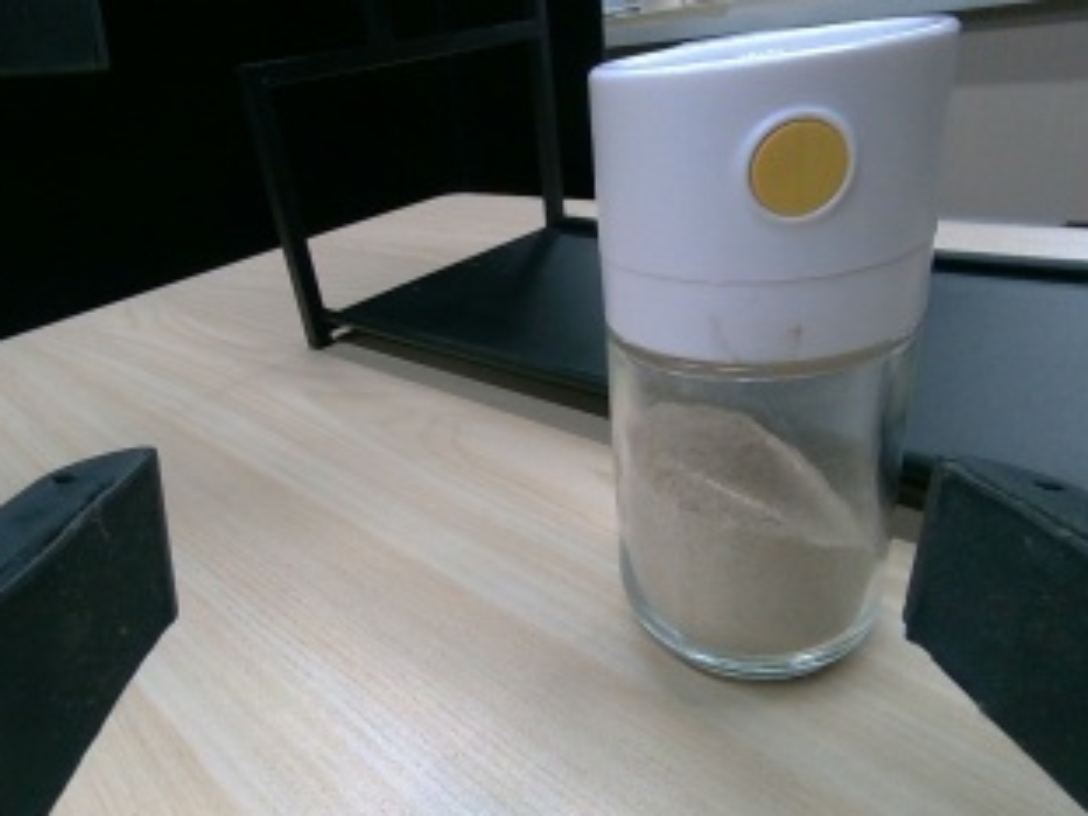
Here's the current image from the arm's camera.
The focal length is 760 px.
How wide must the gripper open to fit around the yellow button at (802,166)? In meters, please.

0.014 meters.

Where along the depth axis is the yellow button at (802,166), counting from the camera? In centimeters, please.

11.1 centimeters.

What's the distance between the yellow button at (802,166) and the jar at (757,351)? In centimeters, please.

3.0 centimeters.

